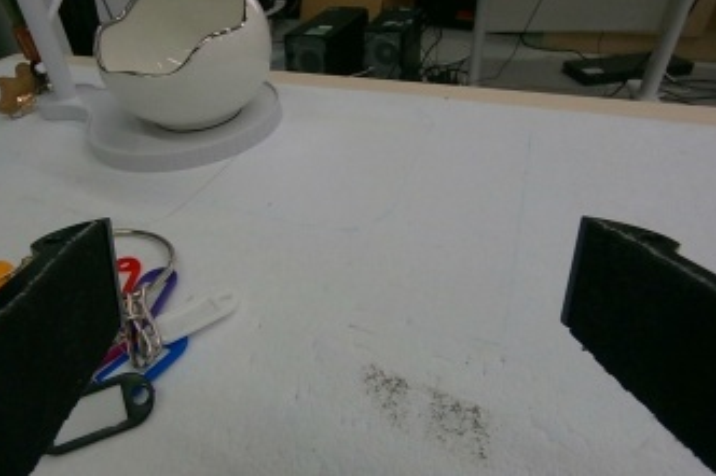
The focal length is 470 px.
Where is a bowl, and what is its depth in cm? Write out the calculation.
Position in the image: (197, 80)
Endpoints: (106, 83), (269, 26)
Span in the image = √((269 - 106)² + (83 - 26)²) = 173 px
Actual span ≈ 12.7 cm
Distance = focal length · actual span / span in the image = 470 · 12.7 / 173 = 34.5 cm
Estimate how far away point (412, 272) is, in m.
0.243
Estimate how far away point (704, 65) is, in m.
1.952
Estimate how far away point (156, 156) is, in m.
0.345
